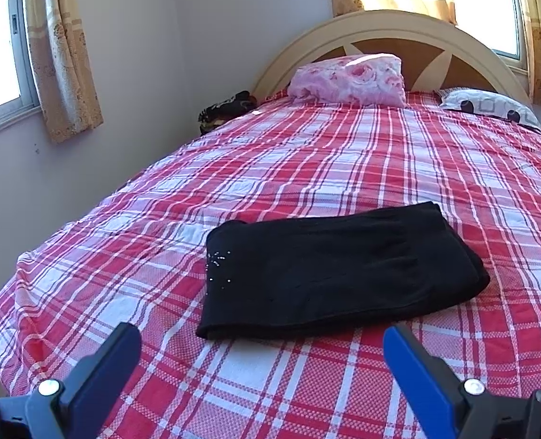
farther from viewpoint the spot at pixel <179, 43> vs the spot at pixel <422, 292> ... The spot at pixel <179, 43>
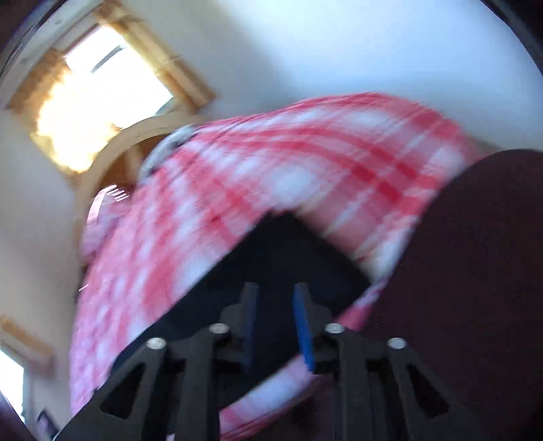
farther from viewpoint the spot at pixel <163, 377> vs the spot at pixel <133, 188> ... The spot at pixel <133, 188>
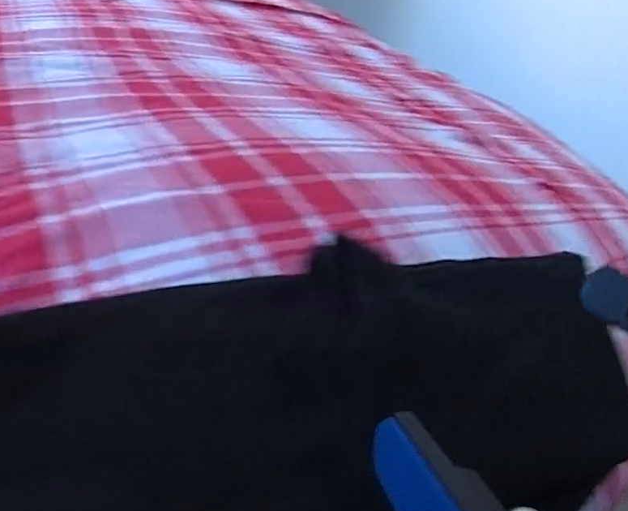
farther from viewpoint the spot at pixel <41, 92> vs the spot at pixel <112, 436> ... The spot at pixel <41, 92>
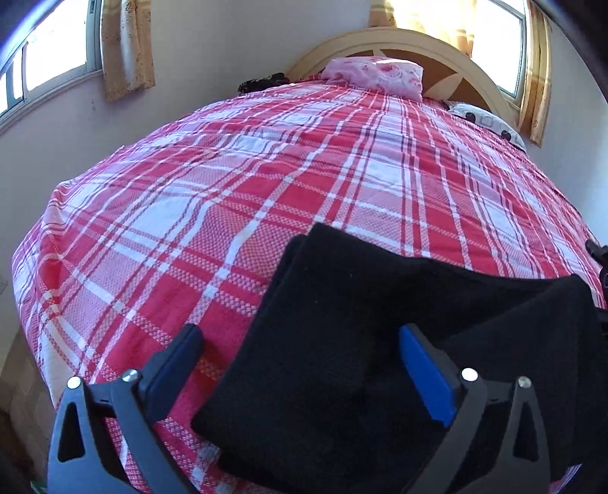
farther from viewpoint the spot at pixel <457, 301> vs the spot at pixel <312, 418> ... The spot at pixel <457, 301>
